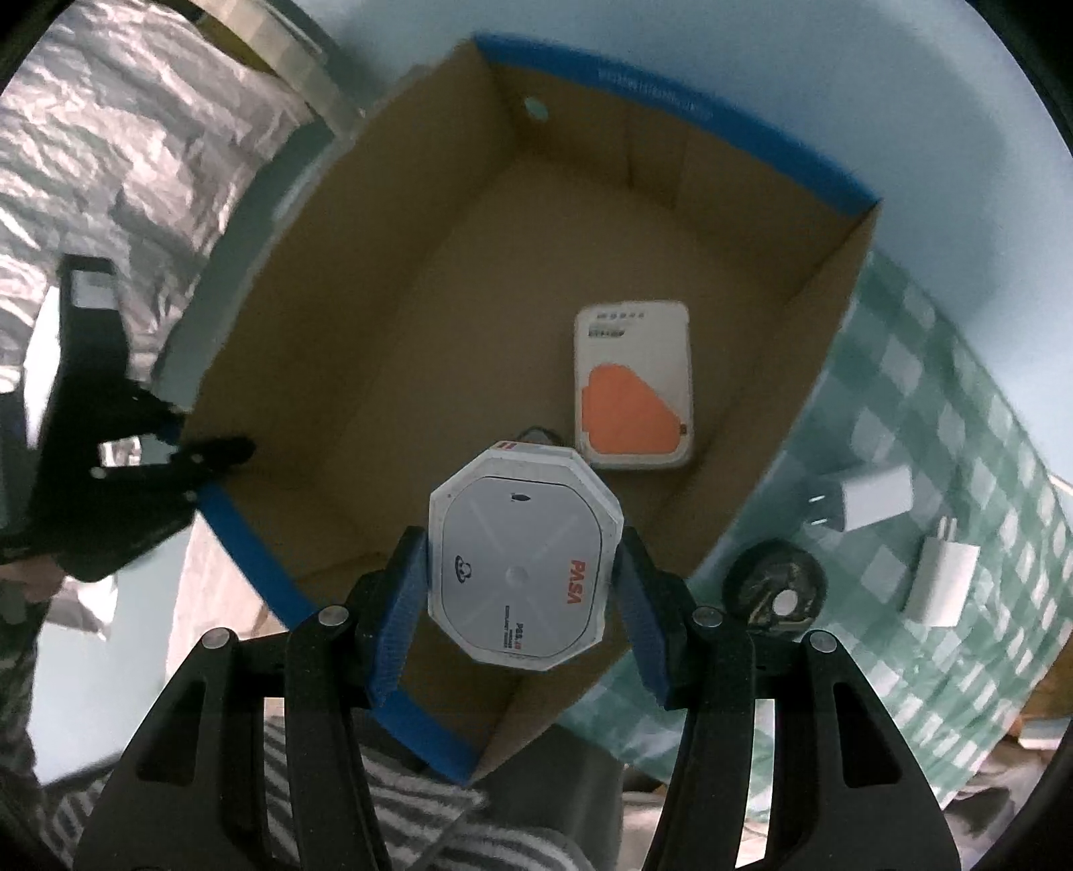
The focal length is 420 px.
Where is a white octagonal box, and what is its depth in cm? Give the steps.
Location: (524, 560)
Edge pixels: (428, 542), (612, 568)
Apparent size = √((612 - 428)² + (568 - 542)²) = 186 px
Actual size ≈ 5.1 cm
Depth = focal length × actual size / apparent size = 420 × 5.1 / 186 = 11.5 cm
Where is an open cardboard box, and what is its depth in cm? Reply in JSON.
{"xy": [376, 376], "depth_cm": 26.8}
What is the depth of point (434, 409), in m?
0.256
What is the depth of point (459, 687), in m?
0.186
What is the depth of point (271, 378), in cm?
21.1
